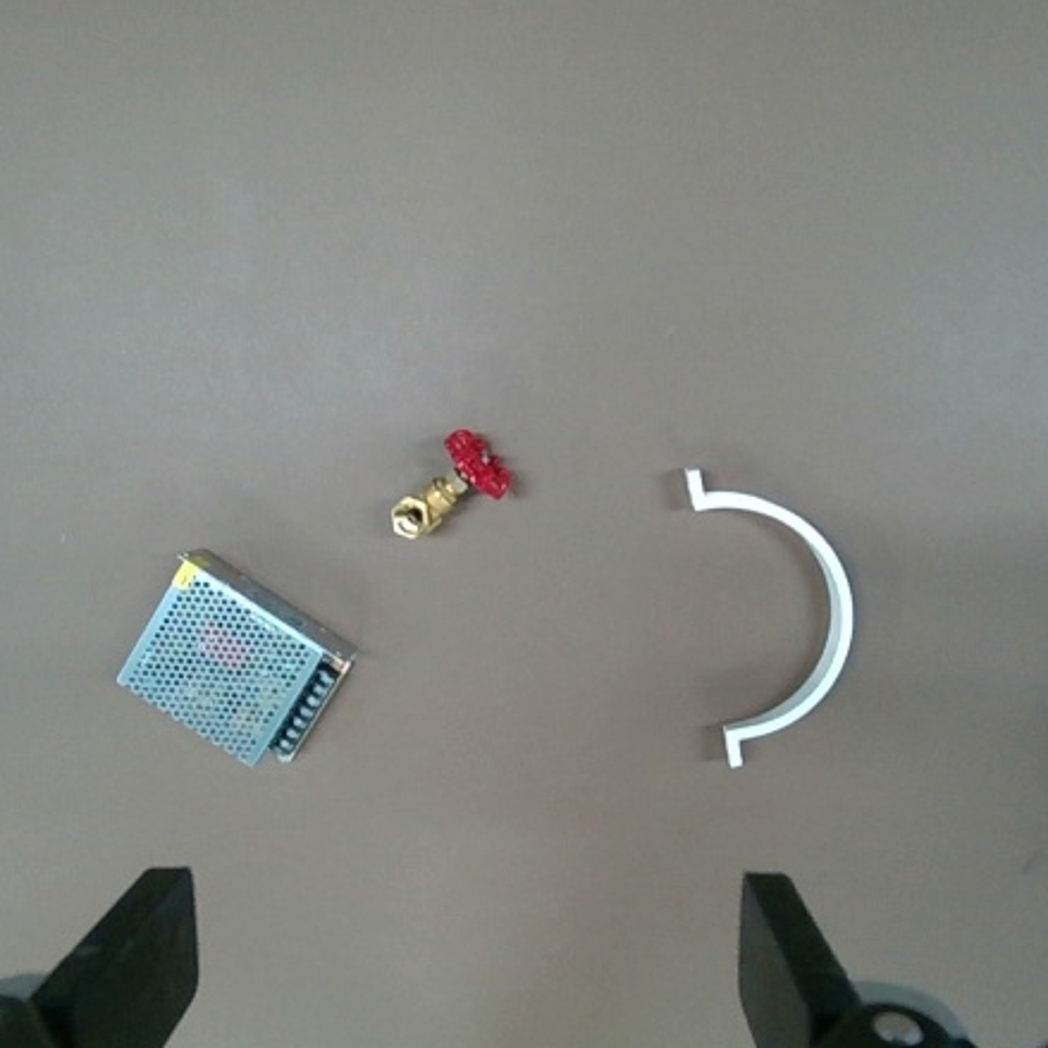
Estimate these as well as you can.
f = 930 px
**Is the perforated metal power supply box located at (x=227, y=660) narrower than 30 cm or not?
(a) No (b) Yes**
(b) Yes

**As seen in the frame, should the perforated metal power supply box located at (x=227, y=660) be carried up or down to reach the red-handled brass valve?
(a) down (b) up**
(b) up

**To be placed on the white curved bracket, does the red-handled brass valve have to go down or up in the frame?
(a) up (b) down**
(b) down

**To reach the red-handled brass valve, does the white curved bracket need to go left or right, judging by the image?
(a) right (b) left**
(b) left

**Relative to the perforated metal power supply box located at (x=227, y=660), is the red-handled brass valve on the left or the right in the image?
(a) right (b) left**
(a) right

